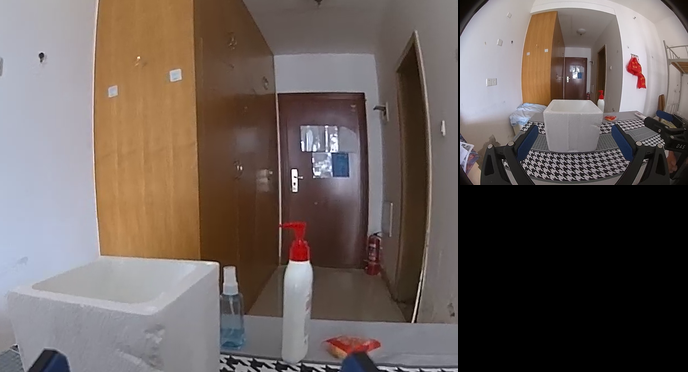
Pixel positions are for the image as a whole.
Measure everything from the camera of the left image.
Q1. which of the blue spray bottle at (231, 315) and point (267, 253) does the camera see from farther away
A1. point (267, 253)

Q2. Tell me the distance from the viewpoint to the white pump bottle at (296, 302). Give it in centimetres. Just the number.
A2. 43

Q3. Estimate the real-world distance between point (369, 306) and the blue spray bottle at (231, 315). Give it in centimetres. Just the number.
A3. 249

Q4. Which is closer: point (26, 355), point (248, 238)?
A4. point (26, 355)

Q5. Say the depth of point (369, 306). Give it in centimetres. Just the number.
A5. 255

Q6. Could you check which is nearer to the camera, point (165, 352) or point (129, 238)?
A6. point (165, 352)

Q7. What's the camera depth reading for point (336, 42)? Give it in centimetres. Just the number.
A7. 348

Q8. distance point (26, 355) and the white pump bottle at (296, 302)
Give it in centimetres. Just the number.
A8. 34

